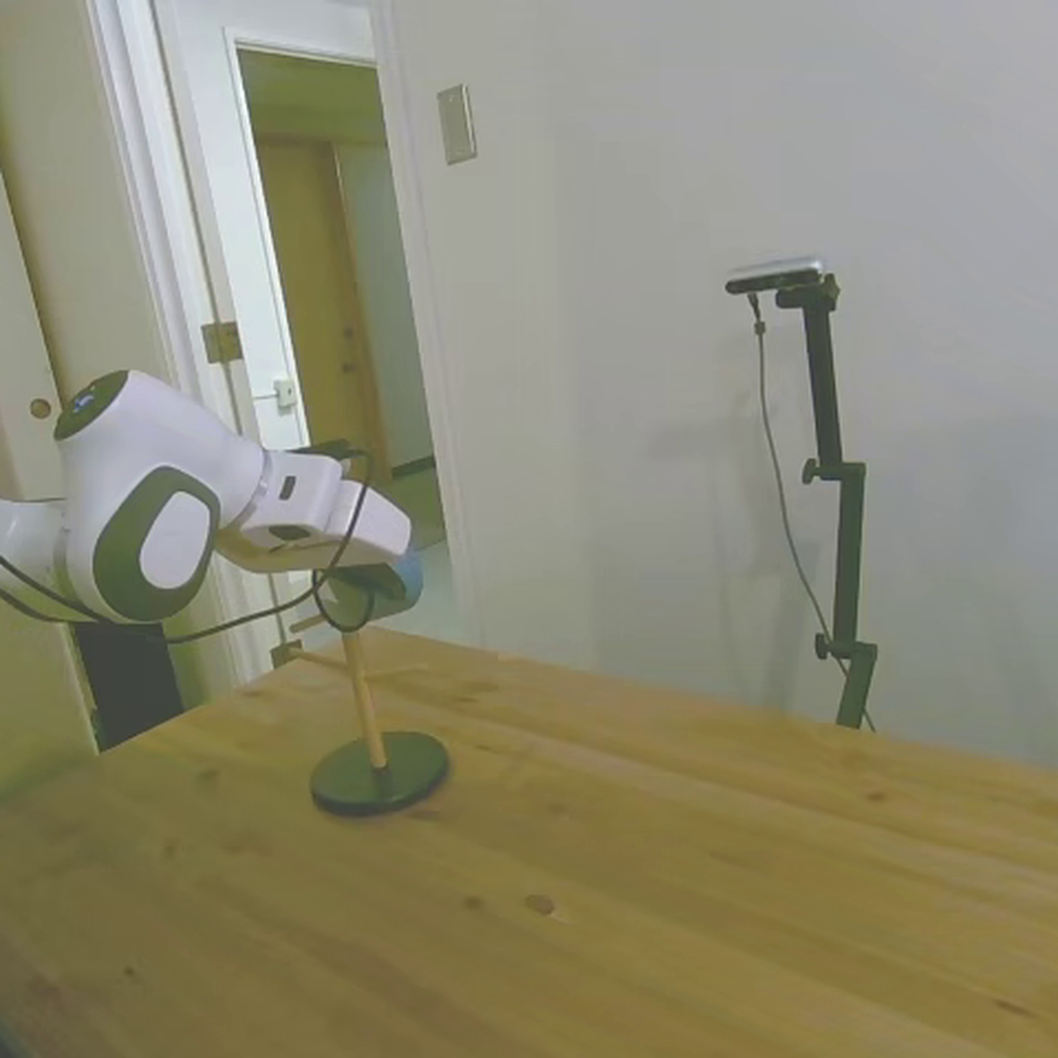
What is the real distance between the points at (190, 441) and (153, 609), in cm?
12.5
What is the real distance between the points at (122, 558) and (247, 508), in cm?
12.3
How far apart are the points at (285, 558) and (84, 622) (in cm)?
20.1
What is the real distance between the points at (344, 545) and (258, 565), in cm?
13.0
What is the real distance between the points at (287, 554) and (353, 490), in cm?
11.8
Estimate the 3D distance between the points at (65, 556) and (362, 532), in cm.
21.4
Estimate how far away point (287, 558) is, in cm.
78.3
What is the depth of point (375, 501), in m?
0.706
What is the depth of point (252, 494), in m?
0.675
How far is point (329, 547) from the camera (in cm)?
74.0
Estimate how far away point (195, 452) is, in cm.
63.3
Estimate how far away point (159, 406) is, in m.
0.618
